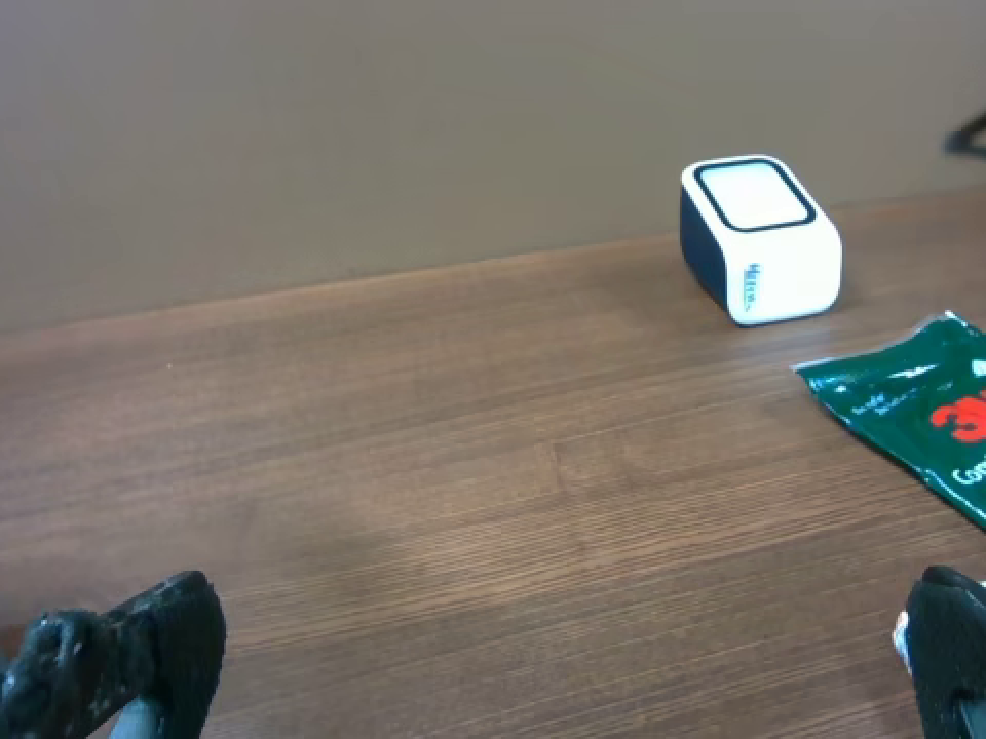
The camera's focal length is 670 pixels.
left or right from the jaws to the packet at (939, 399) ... Right.
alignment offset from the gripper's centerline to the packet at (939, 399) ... 20.9 cm right, then 10.7 cm down.
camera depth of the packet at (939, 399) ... 37.5 cm.
